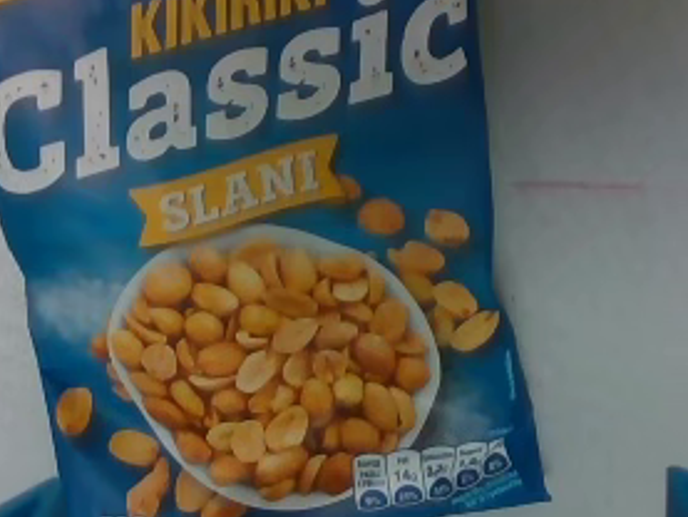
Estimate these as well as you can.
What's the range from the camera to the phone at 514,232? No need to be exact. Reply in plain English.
I can't tell, because I don't see any phone.
